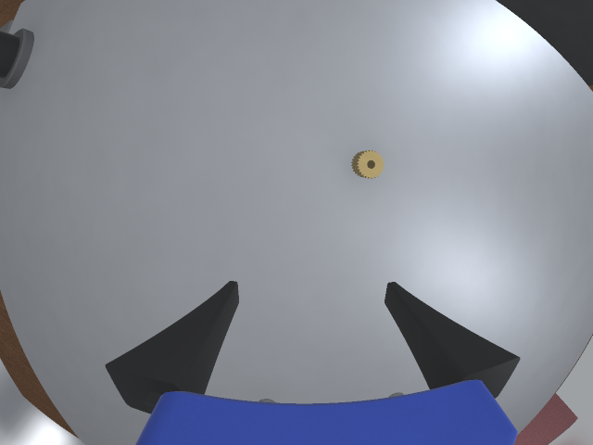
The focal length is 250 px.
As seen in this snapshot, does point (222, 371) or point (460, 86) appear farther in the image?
point (222, 371)

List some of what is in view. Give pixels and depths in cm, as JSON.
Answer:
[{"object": "gear", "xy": [372, 164], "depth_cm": 17.0}]

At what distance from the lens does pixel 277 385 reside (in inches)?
9.25

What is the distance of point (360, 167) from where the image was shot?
0.543 ft

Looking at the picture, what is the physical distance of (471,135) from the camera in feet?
0.580

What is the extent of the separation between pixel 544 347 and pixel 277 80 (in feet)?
1.880

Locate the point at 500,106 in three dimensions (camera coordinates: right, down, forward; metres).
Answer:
(0.200, -0.114, 0.169)

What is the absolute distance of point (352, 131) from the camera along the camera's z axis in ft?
0.583

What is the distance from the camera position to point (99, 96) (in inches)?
6.47

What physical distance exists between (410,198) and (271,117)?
0.420 feet

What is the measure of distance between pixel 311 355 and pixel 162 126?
25.0 cm

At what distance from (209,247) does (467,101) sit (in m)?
0.260

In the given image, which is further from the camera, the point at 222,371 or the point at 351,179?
the point at 222,371

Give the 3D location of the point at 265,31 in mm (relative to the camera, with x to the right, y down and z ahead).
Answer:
(-25, -151, 158)

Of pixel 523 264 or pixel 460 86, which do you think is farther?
pixel 523 264

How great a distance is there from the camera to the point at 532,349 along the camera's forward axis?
246mm

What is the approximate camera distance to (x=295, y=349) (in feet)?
0.729

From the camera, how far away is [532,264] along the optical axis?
208 mm
